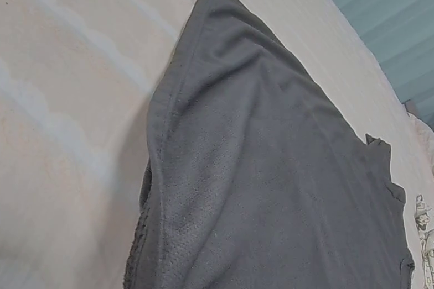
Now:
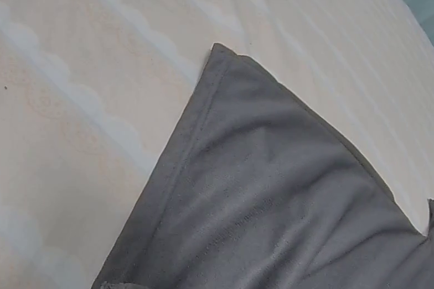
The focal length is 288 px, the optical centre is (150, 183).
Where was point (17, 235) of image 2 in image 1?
[25, 103]
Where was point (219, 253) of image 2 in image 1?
[190, 131]
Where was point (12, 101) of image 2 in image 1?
[13, 13]
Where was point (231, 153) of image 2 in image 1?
[187, 64]
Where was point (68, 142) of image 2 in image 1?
[61, 43]
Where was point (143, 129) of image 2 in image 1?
[117, 42]
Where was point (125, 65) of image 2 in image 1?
out of view
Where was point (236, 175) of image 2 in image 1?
[194, 79]
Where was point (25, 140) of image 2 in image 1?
[26, 38]
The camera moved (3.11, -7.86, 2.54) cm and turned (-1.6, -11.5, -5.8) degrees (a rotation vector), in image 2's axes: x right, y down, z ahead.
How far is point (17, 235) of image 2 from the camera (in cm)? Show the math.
In image 1: (25, 103)
Lens distortion: too large to triangulate
Estimated depth: about 13.1 cm
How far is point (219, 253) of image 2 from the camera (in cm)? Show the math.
In image 1: (190, 131)
Lens distortion: small
With the camera's turn undone = (190, 131) rotated by (1.6, 11.5, 5.8) degrees = (258, 127)
Parallax in y = 127 - 253 = -126 px
Pixels from centre = 127 - 183 = -56 px
Depth = (focal length * move down - pixels from centre * move ahead) / parallax = (288 * (-7.86) - (-56) * 2.54) / (-126) = (-2263.68 - (-142.24)) / (-126) = -2121.44 / (-126) = 16.8 cm
